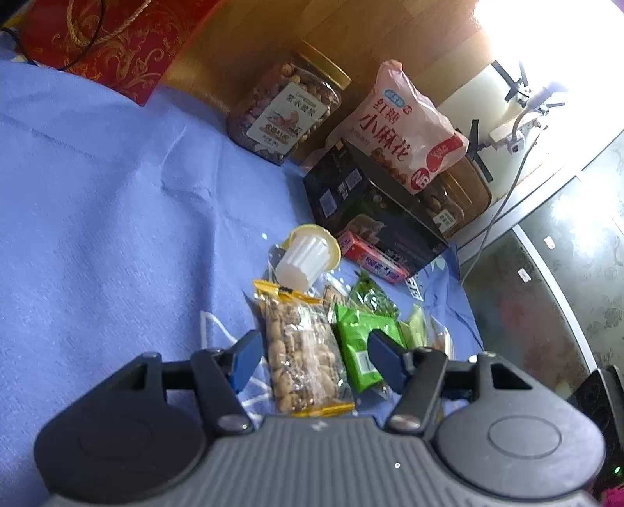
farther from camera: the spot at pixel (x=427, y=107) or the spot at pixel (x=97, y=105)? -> spot at pixel (x=427, y=107)
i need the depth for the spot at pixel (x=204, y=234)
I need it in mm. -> 185
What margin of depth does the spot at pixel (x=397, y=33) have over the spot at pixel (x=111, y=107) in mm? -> 144
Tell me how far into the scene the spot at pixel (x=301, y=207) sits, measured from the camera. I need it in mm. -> 340
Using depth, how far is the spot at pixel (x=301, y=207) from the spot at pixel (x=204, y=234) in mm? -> 172
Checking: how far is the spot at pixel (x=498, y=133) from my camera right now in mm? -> 484
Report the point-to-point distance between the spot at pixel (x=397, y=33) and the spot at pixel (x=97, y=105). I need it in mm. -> 406
